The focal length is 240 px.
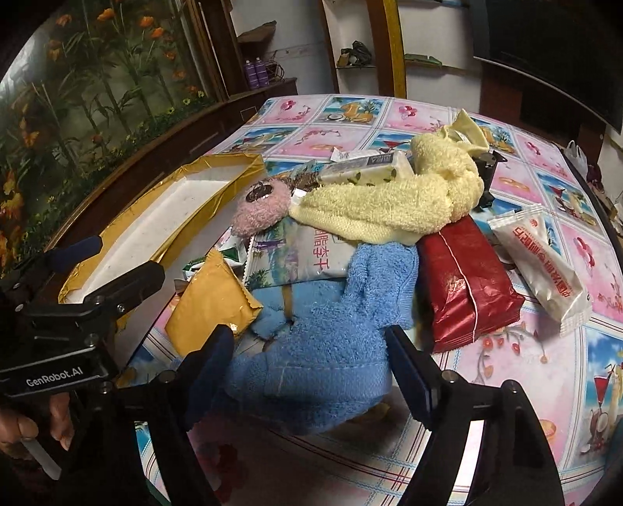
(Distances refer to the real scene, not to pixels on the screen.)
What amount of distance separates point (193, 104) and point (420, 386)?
144.0cm

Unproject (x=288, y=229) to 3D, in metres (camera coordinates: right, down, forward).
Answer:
(-0.015, -0.026, 0.178)

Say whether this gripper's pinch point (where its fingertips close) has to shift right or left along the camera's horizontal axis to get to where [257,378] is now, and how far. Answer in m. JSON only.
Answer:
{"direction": "left", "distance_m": 0.024}

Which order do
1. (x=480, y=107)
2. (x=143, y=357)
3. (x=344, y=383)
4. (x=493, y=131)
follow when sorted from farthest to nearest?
(x=480, y=107)
(x=493, y=131)
(x=143, y=357)
(x=344, y=383)

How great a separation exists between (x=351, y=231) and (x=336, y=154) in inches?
6.29

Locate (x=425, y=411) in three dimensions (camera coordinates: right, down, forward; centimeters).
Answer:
(3.9, 5.0, 6.2)

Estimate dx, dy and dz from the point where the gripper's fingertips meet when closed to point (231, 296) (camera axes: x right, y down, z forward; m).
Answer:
(-0.048, -0.017, 0.011)

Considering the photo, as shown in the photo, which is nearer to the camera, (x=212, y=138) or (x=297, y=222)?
(x=297, y=222)

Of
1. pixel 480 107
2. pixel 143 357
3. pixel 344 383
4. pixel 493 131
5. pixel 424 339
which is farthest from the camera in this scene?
pixel 480 107

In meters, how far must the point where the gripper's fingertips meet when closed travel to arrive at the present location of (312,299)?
0.021

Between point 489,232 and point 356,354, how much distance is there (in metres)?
0.190

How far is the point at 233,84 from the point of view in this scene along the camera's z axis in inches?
46.06

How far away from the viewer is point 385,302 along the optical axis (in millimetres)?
119

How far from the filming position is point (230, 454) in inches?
4.29

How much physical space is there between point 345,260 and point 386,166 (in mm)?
69

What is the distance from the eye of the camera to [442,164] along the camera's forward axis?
0.140 m

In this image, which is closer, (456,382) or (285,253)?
(456,382)

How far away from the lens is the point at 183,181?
0.349 metres

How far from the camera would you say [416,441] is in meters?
0.099

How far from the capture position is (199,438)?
4.55 inches

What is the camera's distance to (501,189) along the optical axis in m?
0.219

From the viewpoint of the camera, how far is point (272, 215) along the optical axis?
17.2cm

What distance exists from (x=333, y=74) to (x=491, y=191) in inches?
52.24

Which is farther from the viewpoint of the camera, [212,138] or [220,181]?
[212,138]

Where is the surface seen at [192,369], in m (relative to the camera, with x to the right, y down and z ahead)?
(-0.042, 0.038, 0.073)

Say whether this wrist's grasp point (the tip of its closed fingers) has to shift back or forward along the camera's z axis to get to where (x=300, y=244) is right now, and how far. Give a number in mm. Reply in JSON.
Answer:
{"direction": "forward", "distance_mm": 33}

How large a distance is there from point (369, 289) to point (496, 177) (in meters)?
0.284
